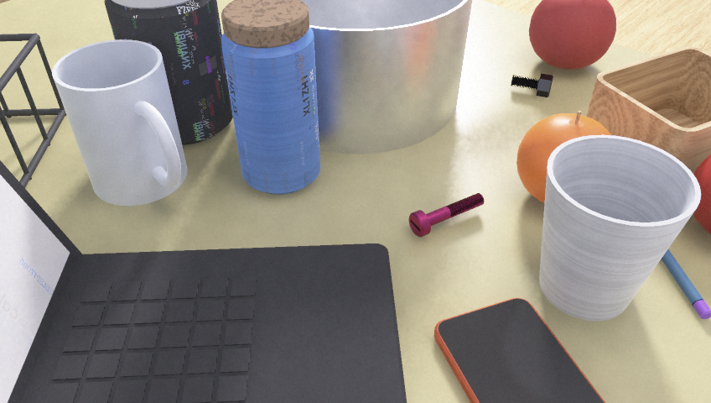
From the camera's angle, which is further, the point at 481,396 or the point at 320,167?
the point at 320,167

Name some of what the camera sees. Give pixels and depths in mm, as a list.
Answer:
- jar (272,92): 432 mm
- bolt (537,85): 604 mm
- mug (122,121): 441 mm
- cup (599,246): 351 mm

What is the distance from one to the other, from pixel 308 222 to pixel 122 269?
136 mm

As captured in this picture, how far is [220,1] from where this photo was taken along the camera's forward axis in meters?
0.786

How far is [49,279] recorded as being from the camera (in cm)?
39.5

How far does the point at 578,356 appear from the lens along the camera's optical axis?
38.2 centimetres

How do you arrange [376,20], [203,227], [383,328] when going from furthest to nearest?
1. [376,20]
2. [203,227]
3. [383,328]

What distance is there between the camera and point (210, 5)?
19.48 inches

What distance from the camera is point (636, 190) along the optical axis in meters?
0.400

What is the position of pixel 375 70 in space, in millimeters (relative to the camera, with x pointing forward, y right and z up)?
(486, 15, 102)

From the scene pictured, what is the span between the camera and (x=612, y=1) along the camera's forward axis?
2.475 metres

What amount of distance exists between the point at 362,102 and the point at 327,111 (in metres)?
0.031

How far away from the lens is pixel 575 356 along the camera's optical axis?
382 mm

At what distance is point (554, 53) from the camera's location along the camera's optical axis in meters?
0.618

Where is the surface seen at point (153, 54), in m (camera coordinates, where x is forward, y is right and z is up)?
(0.473, -0.154, 0.111)

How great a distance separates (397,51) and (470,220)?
0.461 ft

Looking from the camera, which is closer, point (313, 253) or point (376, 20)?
point (313, 253)

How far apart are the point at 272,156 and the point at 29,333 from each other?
19.8 centimetres
